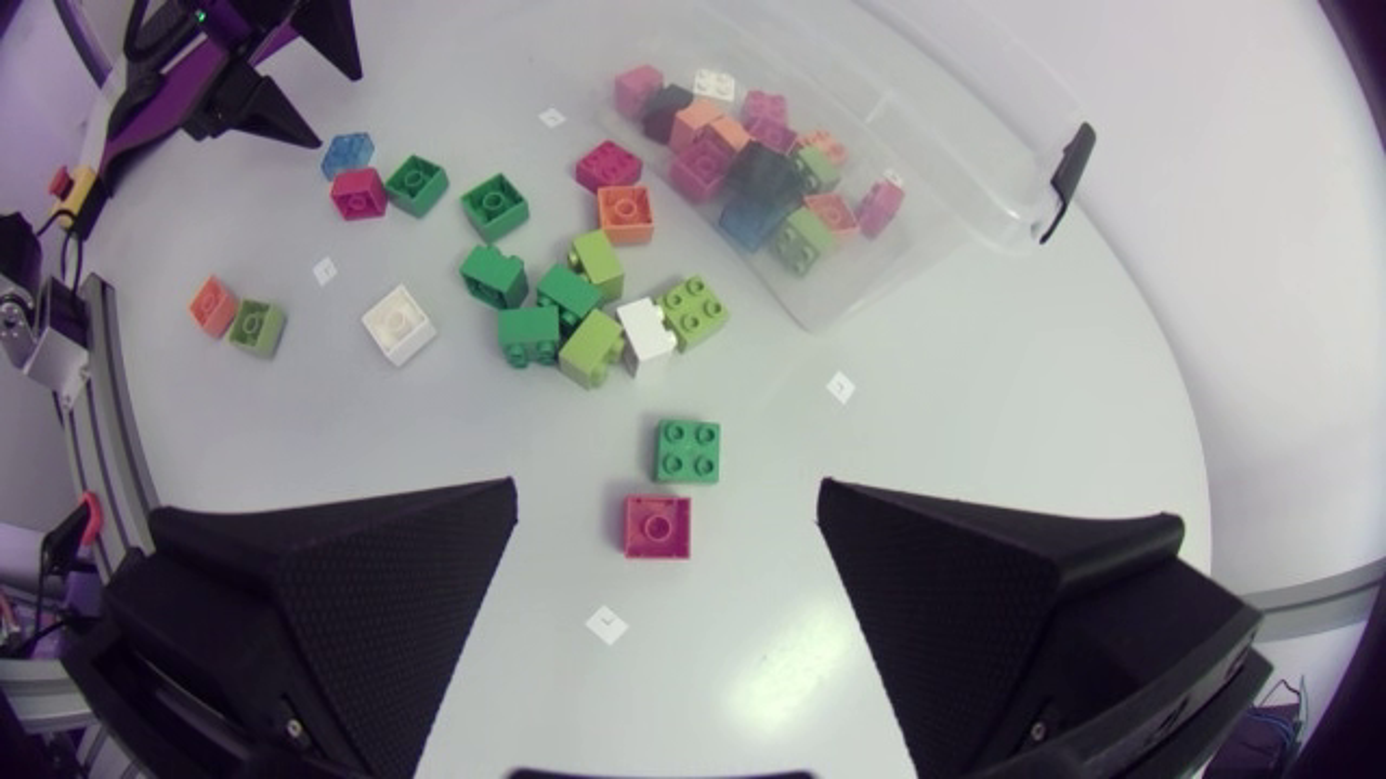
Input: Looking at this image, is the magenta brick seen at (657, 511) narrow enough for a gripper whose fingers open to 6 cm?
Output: Yes.
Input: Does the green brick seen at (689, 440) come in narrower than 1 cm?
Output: No.
